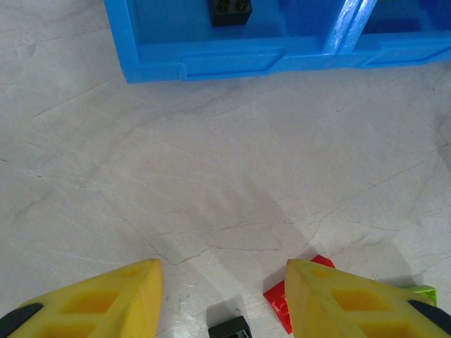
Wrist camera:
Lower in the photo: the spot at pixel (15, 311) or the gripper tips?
The spot at pixel (15, 311).

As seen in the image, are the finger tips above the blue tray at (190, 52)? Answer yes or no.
No.

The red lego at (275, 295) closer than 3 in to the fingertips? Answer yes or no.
No.

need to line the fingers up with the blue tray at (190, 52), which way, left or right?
Left.

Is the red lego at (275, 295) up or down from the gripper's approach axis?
Down.

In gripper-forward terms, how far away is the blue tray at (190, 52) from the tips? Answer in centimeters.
12.9 cm.

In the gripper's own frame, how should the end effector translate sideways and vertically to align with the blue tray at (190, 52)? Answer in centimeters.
2.1 cm left, then 6.2 cm up.

